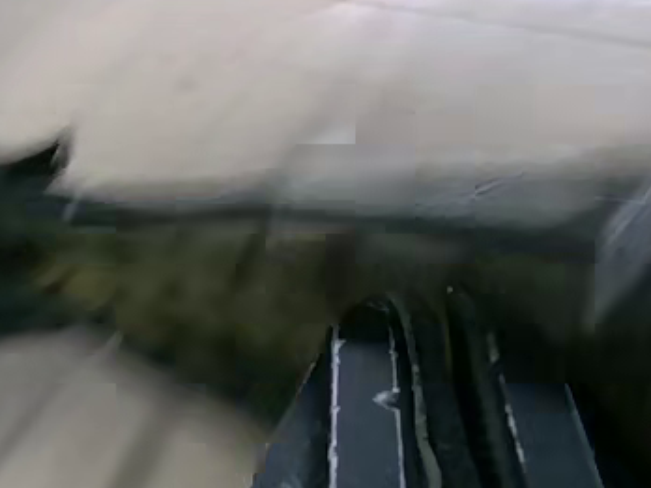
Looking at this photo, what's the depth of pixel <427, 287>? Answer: ~3.9in.
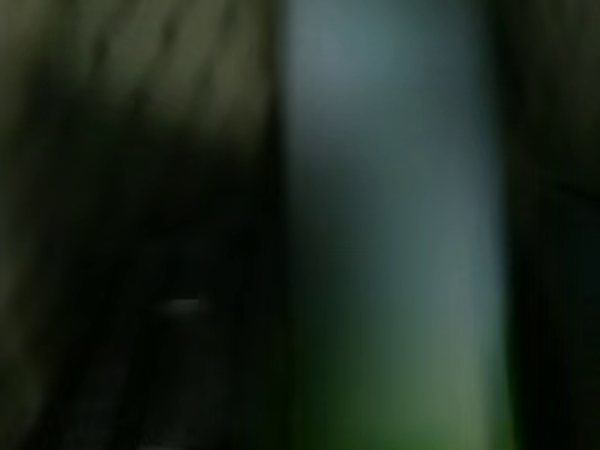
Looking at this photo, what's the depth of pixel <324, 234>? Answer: ~3.5in.
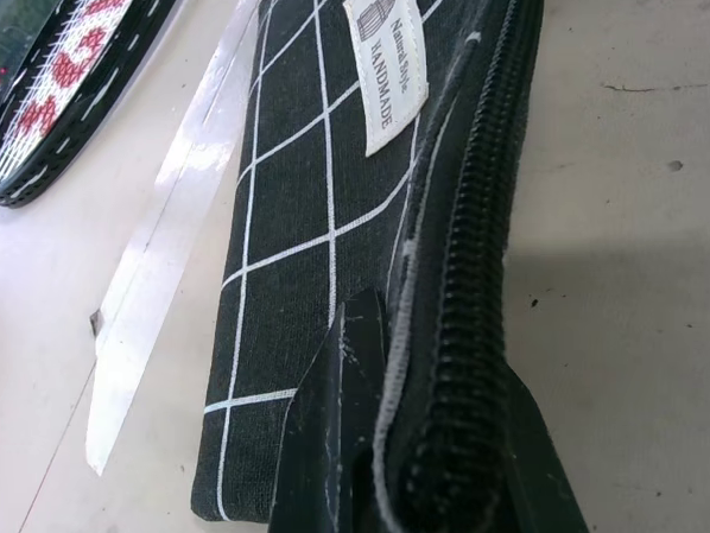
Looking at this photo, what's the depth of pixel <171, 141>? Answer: ~9.7in.
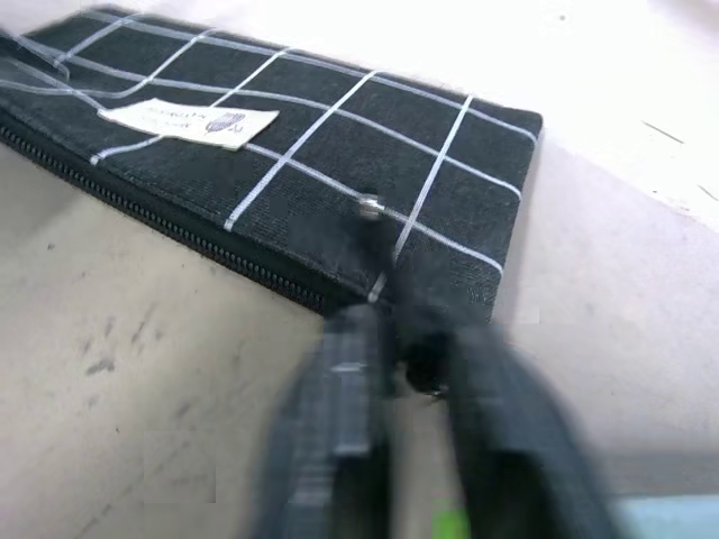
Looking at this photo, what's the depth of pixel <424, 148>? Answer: ~5.6in.
